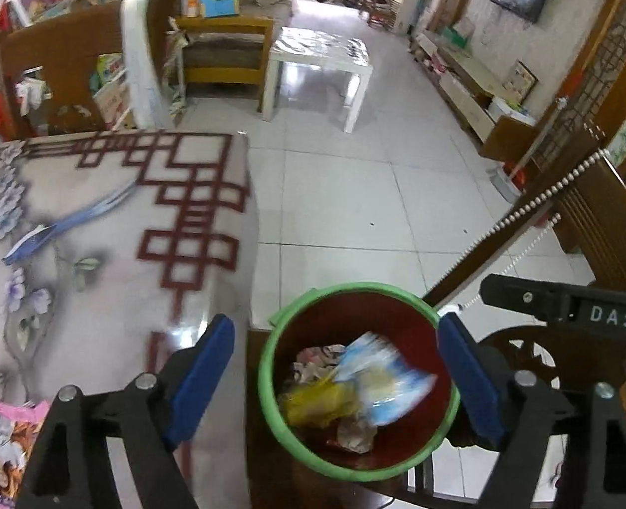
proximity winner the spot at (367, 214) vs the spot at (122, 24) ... spot at (122, 24)
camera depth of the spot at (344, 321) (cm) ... 43
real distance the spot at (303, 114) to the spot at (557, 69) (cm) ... 188
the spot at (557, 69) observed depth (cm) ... 134
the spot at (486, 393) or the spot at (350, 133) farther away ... spot at (350, 133)
